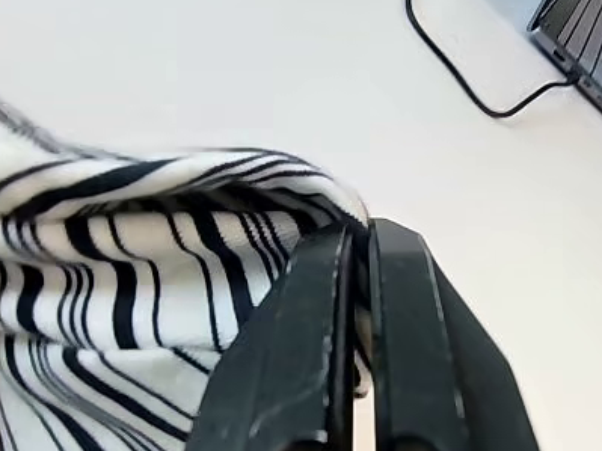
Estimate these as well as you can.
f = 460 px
The depth of pixel 168,128 is 20.6 cm.
Measured from the camera, the closer of pixel 548,21 and pixel 307,187 is pixel 307,187.
Between pixel 441,300 and pixel 171,432, the greater distance from the camera belongs to pixel 171,432.
Between pixel 471,210 and pixel 89,97, the one more in the foreground is pixel 89,97.
The actual distance between pixel 548,21 and pixel 471,210 is close to 31.3 cm.
